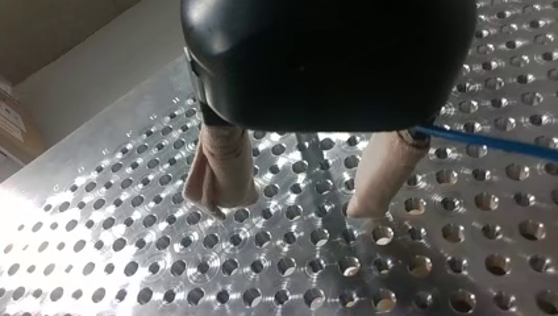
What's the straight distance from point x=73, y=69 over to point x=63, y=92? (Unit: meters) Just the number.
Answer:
0.194
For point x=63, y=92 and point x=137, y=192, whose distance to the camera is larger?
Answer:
point x=63, y=92
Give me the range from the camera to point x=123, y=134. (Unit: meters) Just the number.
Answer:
0.285
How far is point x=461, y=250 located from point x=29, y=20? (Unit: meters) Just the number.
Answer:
2.454
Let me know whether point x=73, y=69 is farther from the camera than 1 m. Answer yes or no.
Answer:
Yes.
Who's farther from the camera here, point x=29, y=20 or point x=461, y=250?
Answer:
point x=29, y=20
